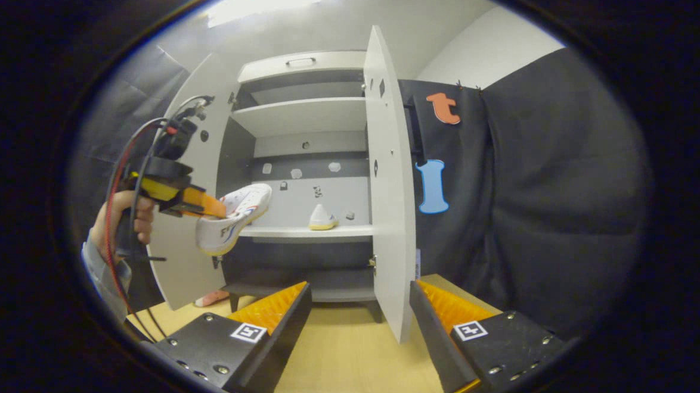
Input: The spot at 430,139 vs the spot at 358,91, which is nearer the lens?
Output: the spot at 358,91
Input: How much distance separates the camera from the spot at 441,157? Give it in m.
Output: 0.906 metres
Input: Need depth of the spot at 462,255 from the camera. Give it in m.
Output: 0.855 metres
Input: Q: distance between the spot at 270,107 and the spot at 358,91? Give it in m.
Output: 0.382 metres
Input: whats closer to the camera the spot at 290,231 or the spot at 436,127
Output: the spot at 290,231
